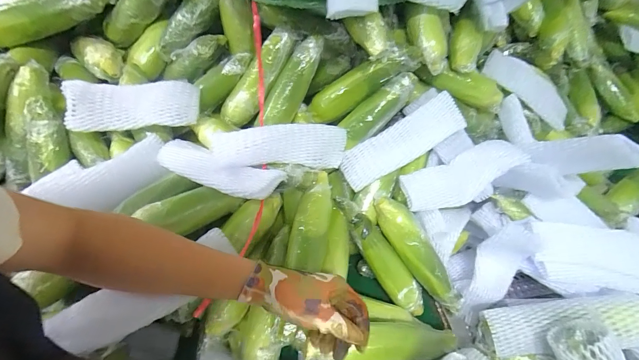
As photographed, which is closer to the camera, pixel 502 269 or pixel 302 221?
pixel 302 221

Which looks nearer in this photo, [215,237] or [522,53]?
[215,237]

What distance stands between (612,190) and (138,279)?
0.885 metres

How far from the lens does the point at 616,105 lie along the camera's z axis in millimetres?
885

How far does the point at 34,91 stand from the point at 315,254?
51.3 cm

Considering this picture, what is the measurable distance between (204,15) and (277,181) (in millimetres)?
333

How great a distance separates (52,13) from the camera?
0.494 meters

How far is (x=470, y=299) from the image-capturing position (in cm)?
50.4

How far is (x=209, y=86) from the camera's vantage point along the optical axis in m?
0.545

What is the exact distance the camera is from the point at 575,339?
0.385 meters

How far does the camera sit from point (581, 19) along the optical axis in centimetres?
74.6

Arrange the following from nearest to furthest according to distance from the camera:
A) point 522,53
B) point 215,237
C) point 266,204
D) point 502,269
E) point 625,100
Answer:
point 215,237, point 266,204, point 502,269, point 522,53, point 625,100

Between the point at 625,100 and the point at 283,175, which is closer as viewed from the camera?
the point at 283,175

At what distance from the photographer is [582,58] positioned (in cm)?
73.7

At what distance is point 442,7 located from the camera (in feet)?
1.578

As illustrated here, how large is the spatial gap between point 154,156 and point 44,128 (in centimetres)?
17.6

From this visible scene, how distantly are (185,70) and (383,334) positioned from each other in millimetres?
547

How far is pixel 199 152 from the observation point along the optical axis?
1.559 feet

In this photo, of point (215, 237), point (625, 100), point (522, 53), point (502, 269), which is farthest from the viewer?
point (625, 100)

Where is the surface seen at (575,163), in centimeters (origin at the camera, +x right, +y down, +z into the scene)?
(38.2, -2.5, 45.7)

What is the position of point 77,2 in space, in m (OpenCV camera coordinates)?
(-0.393, -0.288, 0.498)

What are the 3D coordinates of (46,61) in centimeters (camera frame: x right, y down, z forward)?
(-46.3, -20.0, 52.0)

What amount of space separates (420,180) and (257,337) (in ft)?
1.098
